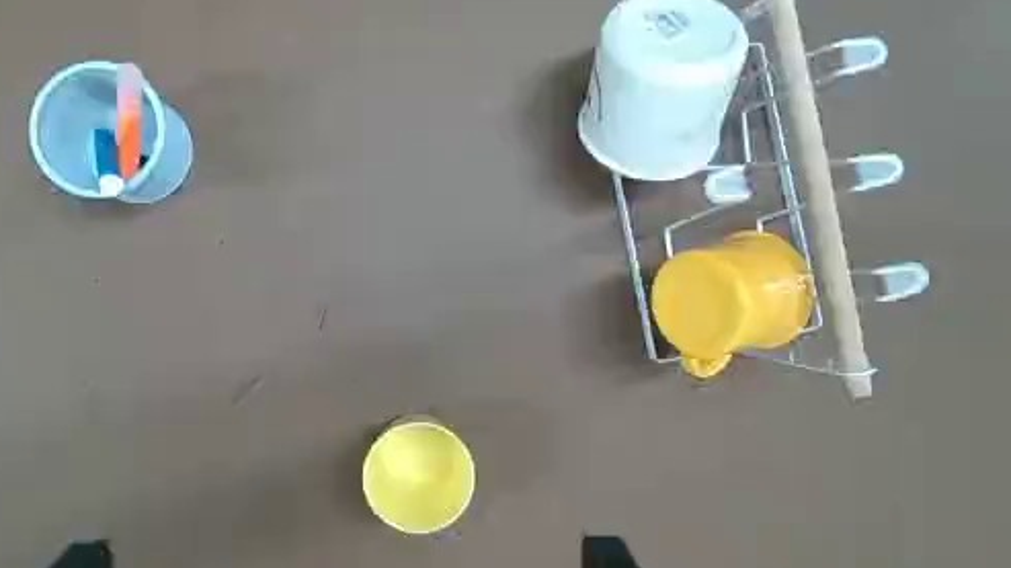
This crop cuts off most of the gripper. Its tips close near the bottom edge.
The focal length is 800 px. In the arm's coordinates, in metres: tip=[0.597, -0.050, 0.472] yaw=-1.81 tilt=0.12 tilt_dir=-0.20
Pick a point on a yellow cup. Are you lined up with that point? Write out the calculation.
Yellow cup: pixel (421, 476)
Spot straight below the gripper: (393, 338)
Error right in the image: about 0.021 m
Error up in the image: about -0.098 m
Image right, in the arm's axes = (cos(yaw), sin(yaw)) = (cos(-1.81), sin(-1.81)) = (-0.237, -0.972)
Image up, in the arm's axes = (-sin(yaw), cos(yaw)) = (0.972, -0.237)
Move = error right * image right + error up * image up = 0.021 * (-0.237, -0.972) + (-0.098) * (0.972, -0.237) = (-0.100, 0.003) m
New position = tip + move = (0.597, -0.050) + (-0.100, 0.003) = (0.497, -0.047) m
Length of the move = sqrt((-0.100)^2 + 0.003^2) = 0.100 m
Lined up (within 0.02 m)? 0.100 >= 0.02, so no
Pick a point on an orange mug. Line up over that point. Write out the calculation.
Orange mug: pixel (733, 296)
Spot straight below the gripper: (393, 338)
Error right in the image: about 0.200 m
Error up in the image: about 0.036 m
Image right, in the arm's axes = (cos(yaw), sin(yaw)) = (cos(-1.81), sin(-1.81)) = (-0.237, -0.972)
Image up, in the arm's axes = (-sin(yaw), cos(yaw)) = (0.972, -0.237)
Move = error right * image right + error up * image up = 0.200 * (-0.237, -0.972) + 0.036 * (0.972, -0.237) = (-0.012, -0.203) m
New position = tip + move = (0.597, -0.050) + (-0.012, -0.203) = (0.585, -0.253) m
Length of the move = sqrt((-0.012)^2 + (-0.203)^2) = 0.203 m
Lined up before the move (within 0.02 m)? 0.203 >= 0.02, so no
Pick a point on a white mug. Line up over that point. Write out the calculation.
White mug: pixel (663, 83)
Spot straight below the gripper: (393, 338)
Error right in the image: about 0.160 m
Error up in the image: about 0.160 m
Image right, in the arm's axes = (cos(yaw), sin(yaw)) = (cos(-1.81), sin(-1.81)) = (-0.237, -0.972)
Image up, in the arm's axes = (-sin(yaw), cos(yaw)) = (0.972, -0.237)
Move = error right * image right + error up * image up = 0.160 * (-0.237, -0.972) + 0.160 * (0.972, -0.237) = (0.118, -0.193) m
New position = tip + move = (0.597, -0.050) + (0.118, -0.193) = (0.715, -0.243) m
Length of the move = sqrt(0.118^2 + (-0.193)^2) = 0.226 m
Lined up before the move (within 0.02 m)? 0.226 >= 0.02, so no
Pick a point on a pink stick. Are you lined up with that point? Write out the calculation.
Pink stick: pixel (130, 126)
Spot straight below the gripper: (393, 338)
Error right in the image: about -0.174 m
Error up in the image: about 0.151 m
Image right, in the arm's axes = (cos(yaw), sin(yaw)) = (cos(-1.81), sin(-1.81)) = (-0.237, -0.972)
Image up, in the arm's axes = (-sin(yaw), cos(yaw)) = (0.972, -0.237)
Move = error right * image right + error up * image up = -0.174 * (-0.237, -0.972) + 0.151 * (0.972, -0.237) = (0.188, 0.133) m
New position = tip + move = (0.597, -0.050) + (0.188, 0.133) = (0.785, 0.083) m
Length of the move = sqrt(0.188^2 + 0.133^2) = 0.230 m
Lined up (within 0.02 m)? 0.230 >= 0.02, so no
